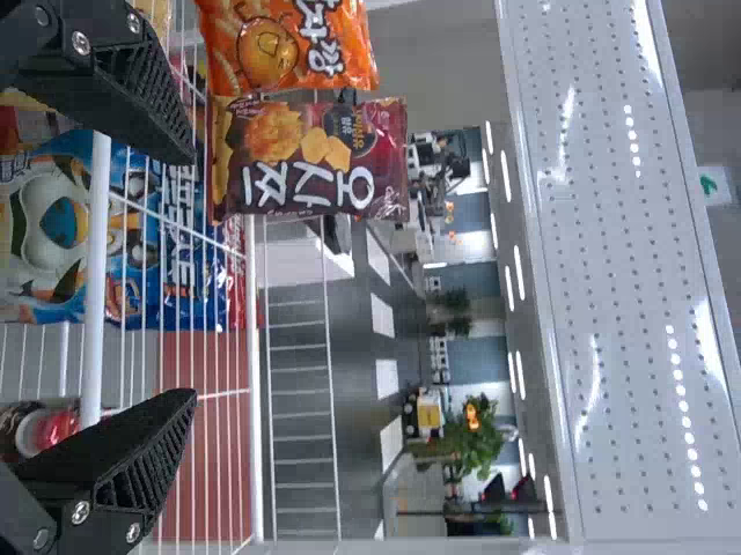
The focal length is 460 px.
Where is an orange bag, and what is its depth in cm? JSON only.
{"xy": [269, 45], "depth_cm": 53.4}
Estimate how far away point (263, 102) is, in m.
0.50
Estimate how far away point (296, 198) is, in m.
0.52
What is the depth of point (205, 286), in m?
0.54
